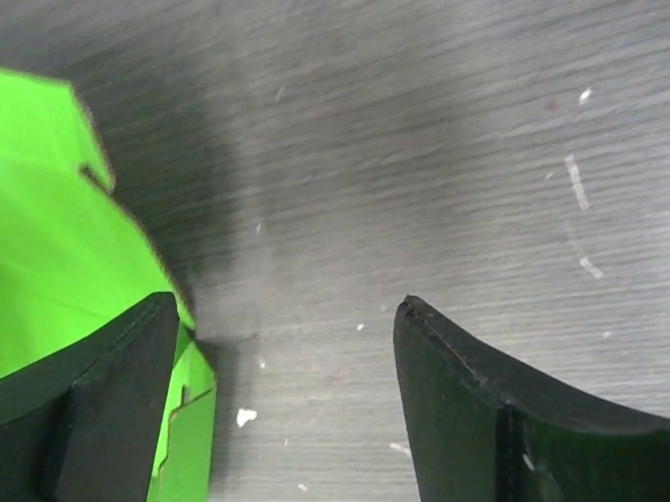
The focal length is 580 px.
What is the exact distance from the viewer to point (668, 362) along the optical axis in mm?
182

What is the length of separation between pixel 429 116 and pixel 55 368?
0.131 m

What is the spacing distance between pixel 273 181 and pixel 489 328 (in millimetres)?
88

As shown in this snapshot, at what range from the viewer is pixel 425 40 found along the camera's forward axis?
0.571 ft

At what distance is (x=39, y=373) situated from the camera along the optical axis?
0.297 ft

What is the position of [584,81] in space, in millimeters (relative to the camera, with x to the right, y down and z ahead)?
(70, -48, 165)

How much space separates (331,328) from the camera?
213 mm

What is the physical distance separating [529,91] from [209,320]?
142 millimetres

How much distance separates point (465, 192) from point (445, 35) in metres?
0.048

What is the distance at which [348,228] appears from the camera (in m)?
0.199

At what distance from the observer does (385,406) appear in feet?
0.706

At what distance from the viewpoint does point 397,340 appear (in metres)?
0.150

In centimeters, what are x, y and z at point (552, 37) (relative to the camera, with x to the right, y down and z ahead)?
(6.1, -6.0, 16.4)

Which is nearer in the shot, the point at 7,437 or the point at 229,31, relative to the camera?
the point at 7,437

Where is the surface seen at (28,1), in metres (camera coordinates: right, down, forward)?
(-0.118, -0.096, 0.210)

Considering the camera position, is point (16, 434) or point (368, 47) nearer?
point (16, 434)

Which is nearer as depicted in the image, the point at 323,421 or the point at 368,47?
the point at 368,47

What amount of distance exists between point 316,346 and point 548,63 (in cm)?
12.3

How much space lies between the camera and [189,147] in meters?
0.208

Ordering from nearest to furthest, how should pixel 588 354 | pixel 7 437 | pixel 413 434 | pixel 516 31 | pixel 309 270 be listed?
pixel 7 437, pixel 413 434, pixel 516 31, pixel 588 354, pixel 309 270

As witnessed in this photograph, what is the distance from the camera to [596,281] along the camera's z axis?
18.0 centimetres

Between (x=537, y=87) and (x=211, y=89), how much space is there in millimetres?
106

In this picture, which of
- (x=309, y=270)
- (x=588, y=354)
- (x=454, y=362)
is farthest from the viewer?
(x=309, y=270)
